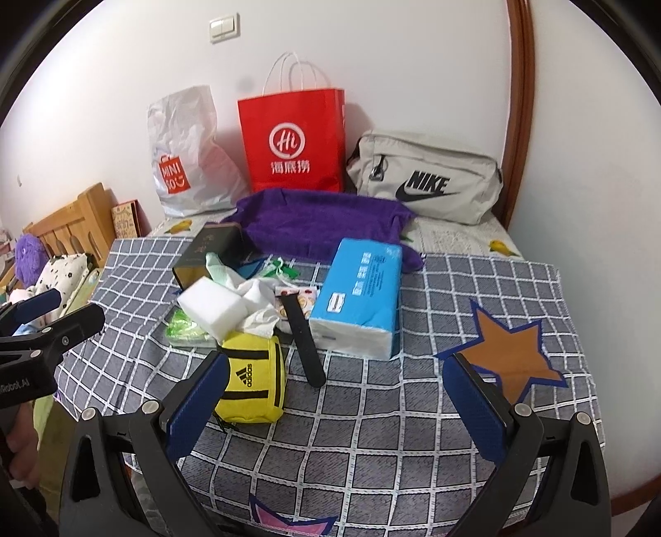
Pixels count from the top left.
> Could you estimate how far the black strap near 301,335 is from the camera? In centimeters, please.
~28.9 cm.
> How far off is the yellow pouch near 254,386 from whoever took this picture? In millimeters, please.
~237 mm.
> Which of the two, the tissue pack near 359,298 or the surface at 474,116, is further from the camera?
The surface at 474,116.
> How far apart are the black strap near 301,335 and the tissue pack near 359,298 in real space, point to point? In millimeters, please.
~81 mm.
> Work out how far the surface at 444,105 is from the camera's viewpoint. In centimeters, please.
~51.1 cm.
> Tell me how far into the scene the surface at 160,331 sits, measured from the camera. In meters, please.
~0.298 m.
